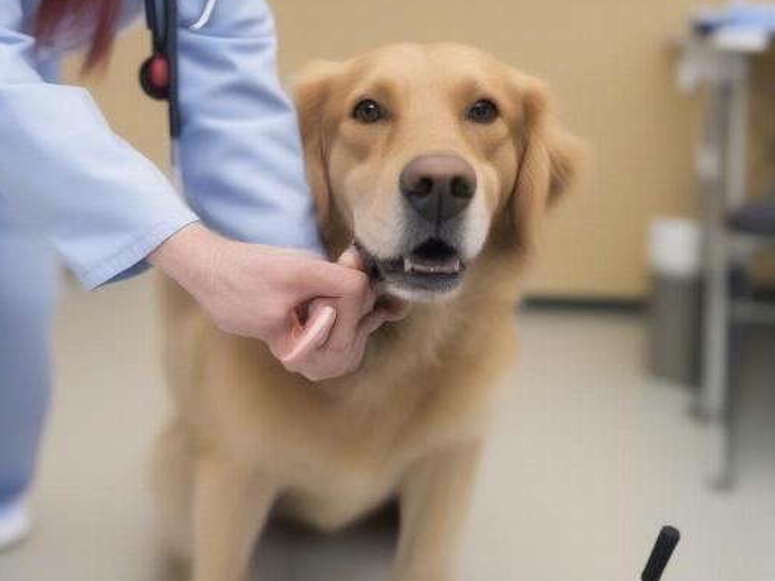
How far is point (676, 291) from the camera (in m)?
2.242
